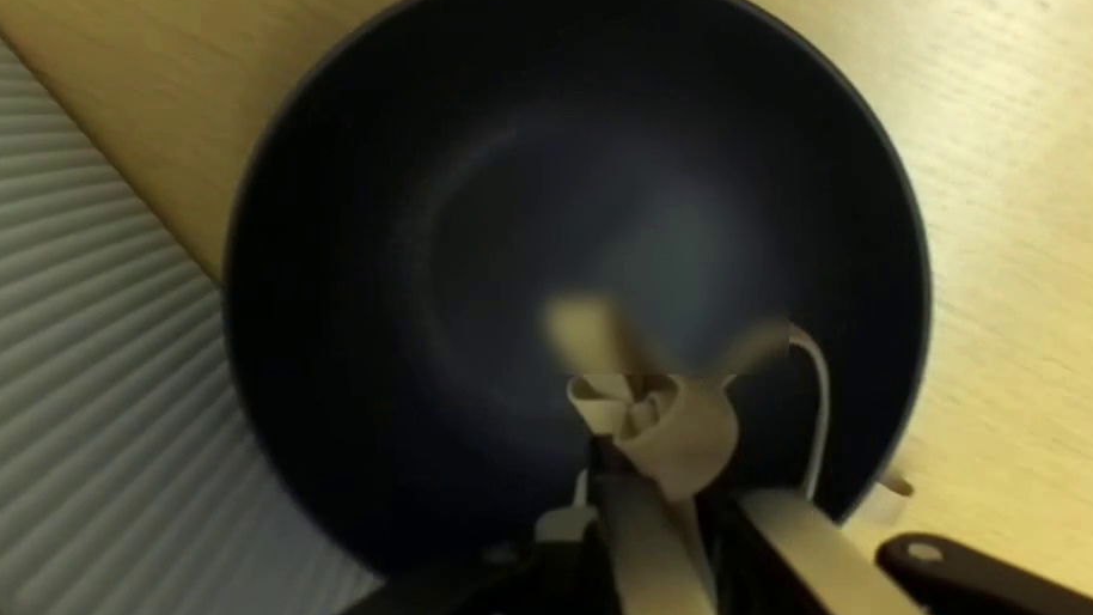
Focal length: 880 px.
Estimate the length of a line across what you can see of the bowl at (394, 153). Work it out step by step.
True span ≈ 16.7 cm
Edge pixels: (225, 302), (917, 210)
Apparent span = √((917 − 225)² + (302 − 210)²) = 698 px
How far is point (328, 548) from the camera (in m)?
0.251
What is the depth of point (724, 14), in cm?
19.0
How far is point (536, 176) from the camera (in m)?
0.265
